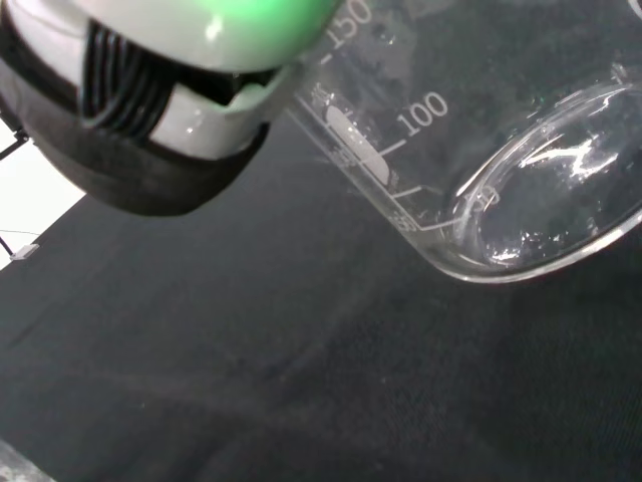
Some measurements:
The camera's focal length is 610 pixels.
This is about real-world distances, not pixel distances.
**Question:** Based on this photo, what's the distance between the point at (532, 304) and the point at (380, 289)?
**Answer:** roughly 5.3 cm

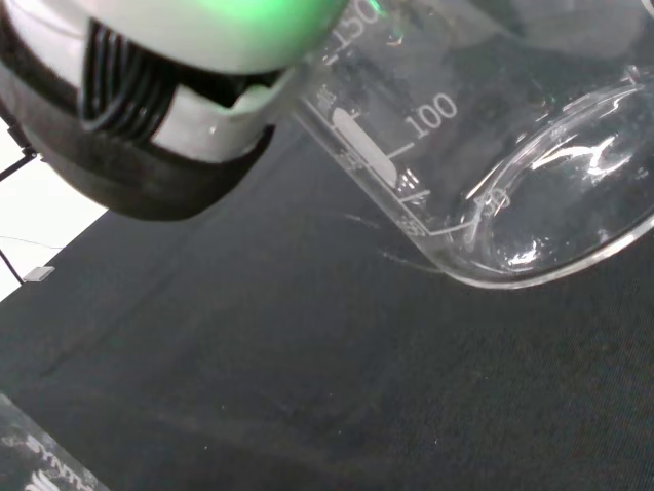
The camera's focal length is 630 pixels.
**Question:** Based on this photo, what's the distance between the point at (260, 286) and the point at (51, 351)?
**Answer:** roughly 16.9 cm

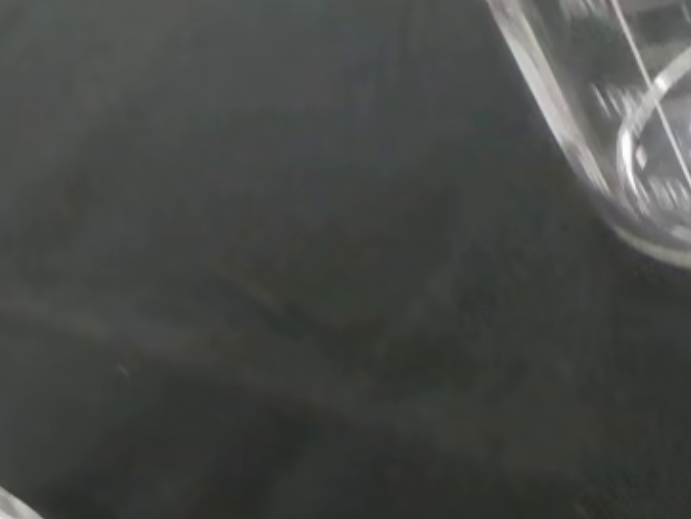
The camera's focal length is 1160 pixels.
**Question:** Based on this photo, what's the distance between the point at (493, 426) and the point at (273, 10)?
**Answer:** roughly 15.6 cm

